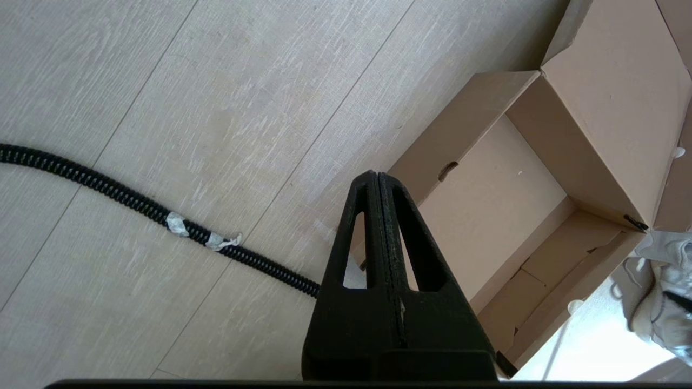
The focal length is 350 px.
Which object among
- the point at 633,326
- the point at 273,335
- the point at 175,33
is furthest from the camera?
the point at 633,326

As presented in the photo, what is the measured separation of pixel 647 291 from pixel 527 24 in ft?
1.85

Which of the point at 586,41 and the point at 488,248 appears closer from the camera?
the point at 586,41

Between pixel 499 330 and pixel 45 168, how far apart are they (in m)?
0.56

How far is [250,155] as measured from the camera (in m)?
0.35

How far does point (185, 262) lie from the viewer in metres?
0.36

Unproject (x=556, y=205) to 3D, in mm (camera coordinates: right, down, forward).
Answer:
(314, 11, 513)

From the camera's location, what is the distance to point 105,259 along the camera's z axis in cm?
33.7

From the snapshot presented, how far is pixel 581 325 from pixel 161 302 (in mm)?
682

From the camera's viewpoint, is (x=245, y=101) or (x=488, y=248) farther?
(x=488, y=248)

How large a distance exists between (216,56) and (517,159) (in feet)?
1.24

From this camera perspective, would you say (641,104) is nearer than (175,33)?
No

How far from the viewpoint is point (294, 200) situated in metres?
0.38

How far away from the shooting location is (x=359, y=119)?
0.38 meters

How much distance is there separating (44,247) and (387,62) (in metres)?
0.37

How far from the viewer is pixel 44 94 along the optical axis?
27.9 centimetres

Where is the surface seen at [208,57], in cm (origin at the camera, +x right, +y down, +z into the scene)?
(-11.9, -12.3, 30.8)

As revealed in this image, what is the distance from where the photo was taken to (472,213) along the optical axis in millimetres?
460

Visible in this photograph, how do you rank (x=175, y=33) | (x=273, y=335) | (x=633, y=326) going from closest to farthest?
(x=175, y=33), (x=273, y=335), (x=633, y=326)

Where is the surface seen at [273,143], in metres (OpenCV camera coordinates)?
(-0.071, -0.054, 0.354)

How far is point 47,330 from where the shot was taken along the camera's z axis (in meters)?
0.34

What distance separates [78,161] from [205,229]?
124 millimetres

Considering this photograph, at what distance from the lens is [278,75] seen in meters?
0.33
